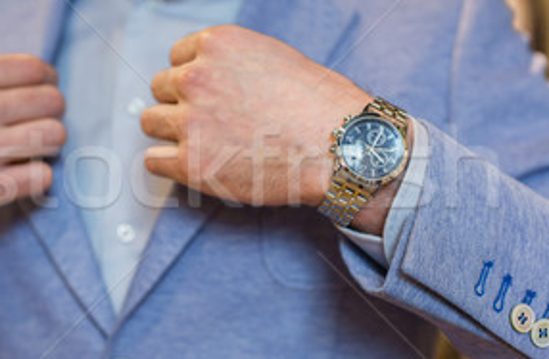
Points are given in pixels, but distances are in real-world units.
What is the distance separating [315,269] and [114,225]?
244 mm

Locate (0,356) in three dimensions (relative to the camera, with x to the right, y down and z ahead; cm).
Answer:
(-31, 20, 104)

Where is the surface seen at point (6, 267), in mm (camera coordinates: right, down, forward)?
(-309, 102, 1051)

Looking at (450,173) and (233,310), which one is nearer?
(450,173)

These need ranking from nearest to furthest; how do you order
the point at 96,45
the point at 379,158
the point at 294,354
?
1. the point at 379,158
2. the point at 294,354
3. the point at 96,45

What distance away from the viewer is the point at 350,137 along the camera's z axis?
78 cm

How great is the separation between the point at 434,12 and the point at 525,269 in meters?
0.35

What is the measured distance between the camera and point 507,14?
1.06 meters

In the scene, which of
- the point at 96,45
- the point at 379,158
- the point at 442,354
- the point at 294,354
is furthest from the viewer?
the point at 442,354

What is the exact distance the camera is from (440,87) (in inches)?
39.4

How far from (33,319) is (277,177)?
37 centimetres

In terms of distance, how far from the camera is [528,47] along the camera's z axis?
3.50ft

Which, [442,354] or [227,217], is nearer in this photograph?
[227,217]

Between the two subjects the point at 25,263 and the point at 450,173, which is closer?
the point at 450,173

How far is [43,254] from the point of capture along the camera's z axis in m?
1.03

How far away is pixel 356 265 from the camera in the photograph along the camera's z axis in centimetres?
80

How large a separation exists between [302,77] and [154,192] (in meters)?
0.29

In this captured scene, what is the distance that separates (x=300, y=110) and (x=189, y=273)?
25 cm

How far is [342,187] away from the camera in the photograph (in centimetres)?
78

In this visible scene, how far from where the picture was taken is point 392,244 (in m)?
0.78

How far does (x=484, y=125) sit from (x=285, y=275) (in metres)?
0.26

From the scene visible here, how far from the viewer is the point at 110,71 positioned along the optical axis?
1.12 meters

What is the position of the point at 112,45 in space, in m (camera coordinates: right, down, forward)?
(-0.20, -0.17, 1.15)
